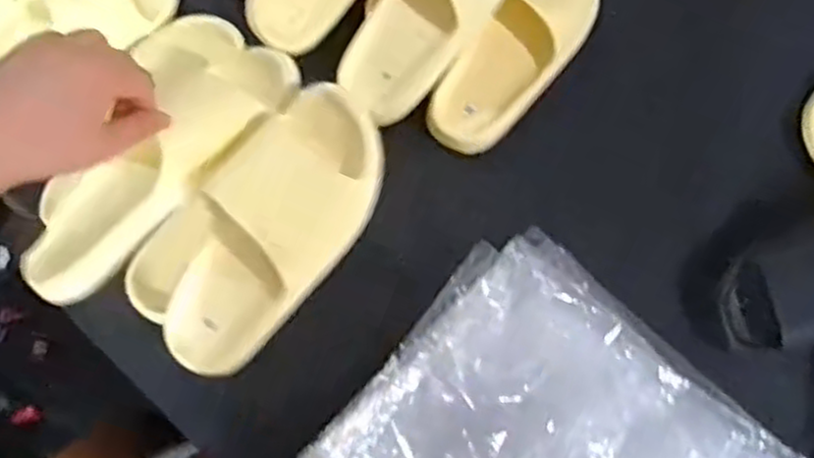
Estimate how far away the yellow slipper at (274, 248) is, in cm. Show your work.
Opposite edges: (370, 118), (166, 345)
Actual span across the view ≈ 24.1 cm
Span in the image = sqrt((370 - 166)^2 + (345 - 118)^2) = 305 px
Focal length ≈ 750 px
Distance from the camera = focal length * actual span / span in the image = 750 * 24.1 / 305 = 59.3 cm
